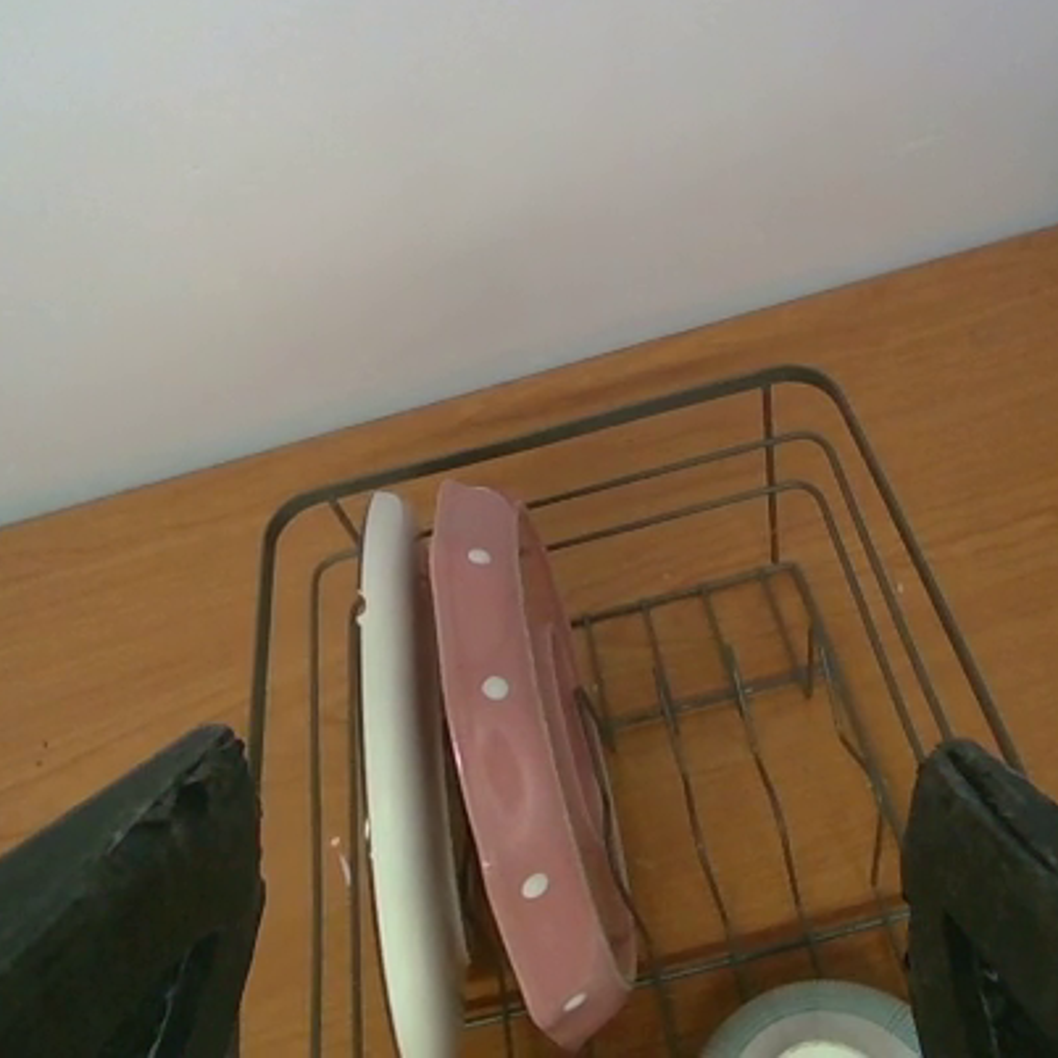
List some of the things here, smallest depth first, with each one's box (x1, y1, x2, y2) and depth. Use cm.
1. white plate: [361, 492, 466, 1058], 27.6 cm
2. pink polka dot plate: [429, 482, 637, 1050], 28.2 cm
3. metal wire dish rack: [247, 366, 1019, 1055], 48.4 cm

